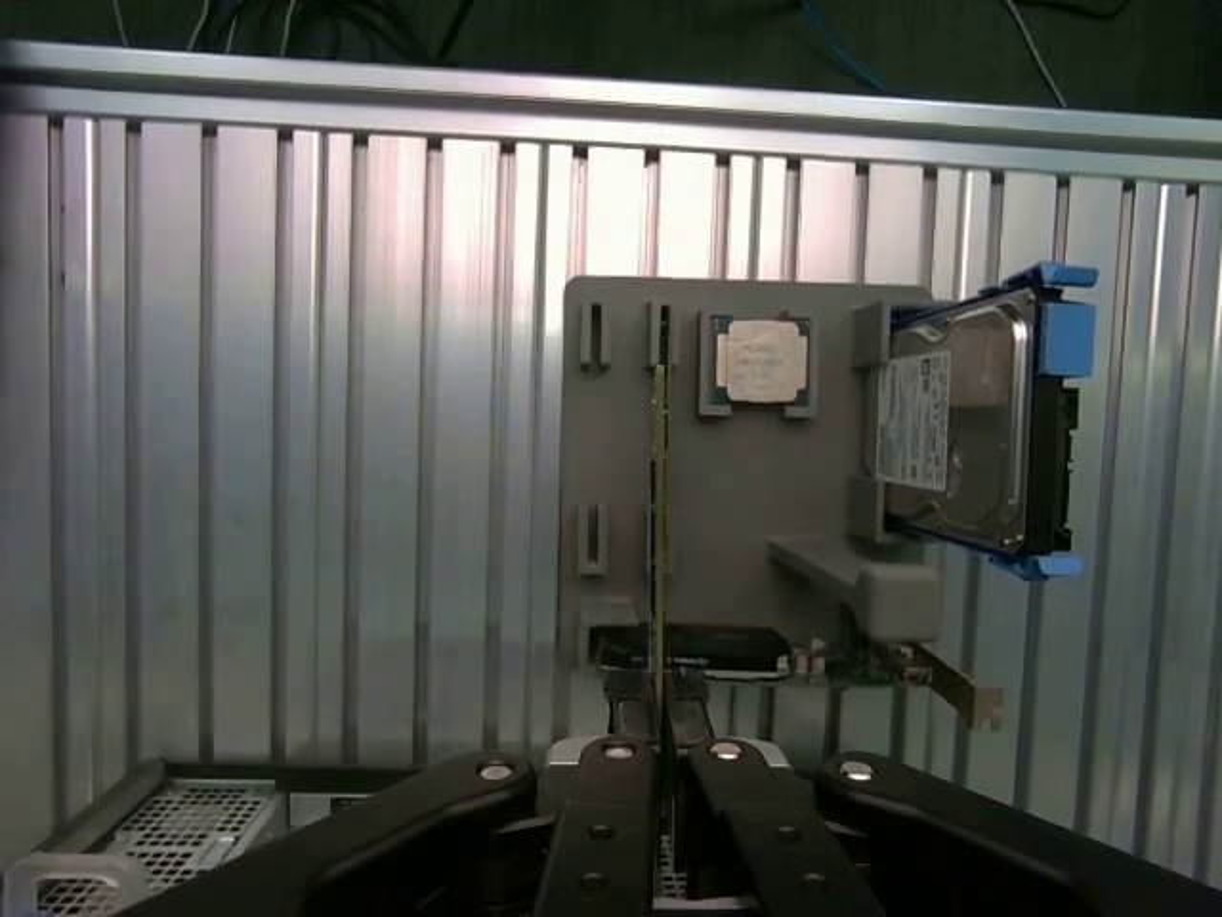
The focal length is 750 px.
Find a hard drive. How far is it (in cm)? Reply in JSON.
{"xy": [974, 425], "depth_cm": 30.4}
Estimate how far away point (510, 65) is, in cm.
123.6
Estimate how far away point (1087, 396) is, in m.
0.441
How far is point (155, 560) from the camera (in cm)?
41.1
